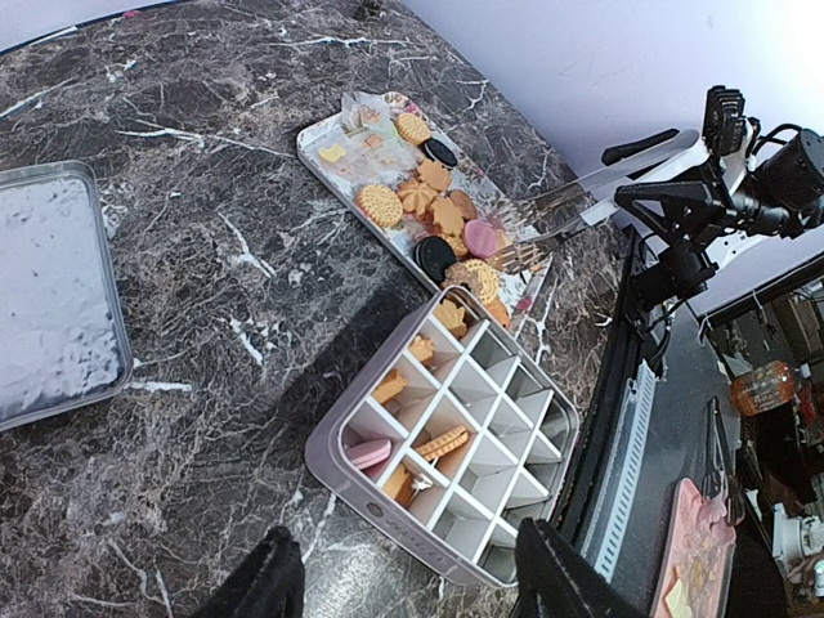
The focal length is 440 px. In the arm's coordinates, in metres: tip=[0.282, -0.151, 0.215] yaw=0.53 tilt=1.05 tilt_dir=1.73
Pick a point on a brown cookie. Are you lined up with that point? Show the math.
Brown cookie: pixel (433, 173)
Spot straight below the gripper: (235, 535)
Error right in the image ≈ 0.148 m
Error up in the image ≈ 0.368 m
Image right, in the arm's axes = (cos(yaw), sin(yaw)) = (cos(0.53), sin(0.53)) = (0.863, 0.506)
Image up, in the arm's axes = (-sin(yaw), cos(yaw)) = (-0.506, 0.863)
Move = error right * image right + error up * image up = 0.148 * (0.863, 0.506) + 0.368 * (-0.506, 0.863) = (-0.058, 0.392) m
New position = tip + move = (0.282, -0.151) + (-0.058, 0.392) = (0.224, 0.241) m
Length of the move = sqrt((-0.058)^2 + 0.392^2) = 0.396 m
Lined up (within 0.02 m)? 0.396 >= 0.02, so no
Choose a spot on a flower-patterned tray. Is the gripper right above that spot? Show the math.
Flower-patterned tray: pixel (519, 289)
Spot straight below the gripper: (235, 535)
Error right in the image ≈ 0.278 m
Error up in the image ≈ 0.271 m
Image right, in the arm's axes = (cos(yaw), sin(yaw)) = (cos(0.53), sin(0.53)) = (0.863, 0.506)
Image up, in the arm's axes = (-sin(yaw), cos(yaw)) = (-0.506, 0.863)
Move = error right * image right + error up * image up = 0.278 * (0.863, 0.506) + 0.271 * (-0.506, 0.863) = (0.103, 0.375) m
New position = tip + move = (0.282, -0.151) + (0.103, 0.375) = (0.385, 0.224) m
Length of the move = sqrt(0.103^2 + 0.375^2) = 0.389 m
Lined up (within 0.02 m)? 0.389 >= 0.02, so no
